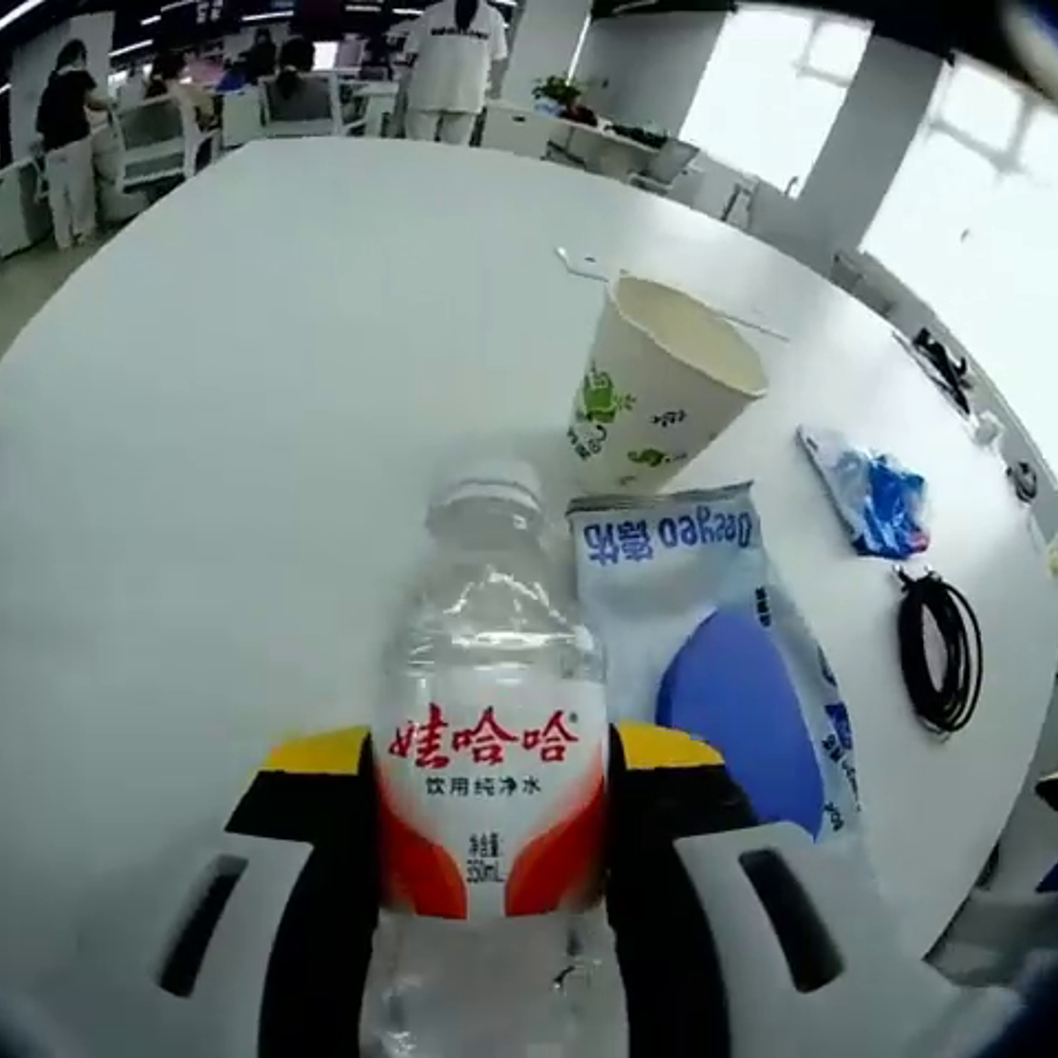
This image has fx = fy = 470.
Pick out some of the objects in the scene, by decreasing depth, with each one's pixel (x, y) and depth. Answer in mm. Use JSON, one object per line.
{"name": "white office chair", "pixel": [525, 133], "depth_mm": 2218}
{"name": "white office chair", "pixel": [675, 157], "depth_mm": 2177}
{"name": "blue snack wrapper", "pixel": [880, 503], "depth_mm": 260}
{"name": "white plastic packet", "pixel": [699, 633], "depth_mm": 161}
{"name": "white paper cup", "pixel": [666, 373], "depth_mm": 144}

